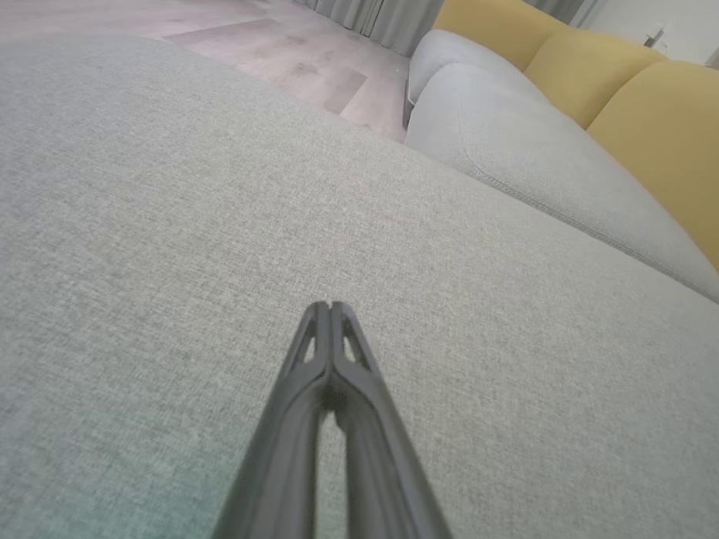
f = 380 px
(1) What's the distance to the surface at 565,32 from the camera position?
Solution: 216.0 cm
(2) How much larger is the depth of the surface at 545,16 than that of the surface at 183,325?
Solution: 225.5 cm
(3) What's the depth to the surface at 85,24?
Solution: 119.4 cm
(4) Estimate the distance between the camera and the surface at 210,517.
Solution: 10.0 cm
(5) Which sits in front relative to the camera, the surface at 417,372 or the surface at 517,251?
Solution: the surface at 417,372
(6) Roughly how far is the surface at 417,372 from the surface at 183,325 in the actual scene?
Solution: 9.7 cm
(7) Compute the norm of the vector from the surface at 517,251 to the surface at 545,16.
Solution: 278.8 cm
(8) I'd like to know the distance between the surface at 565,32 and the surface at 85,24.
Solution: 230.6 cm
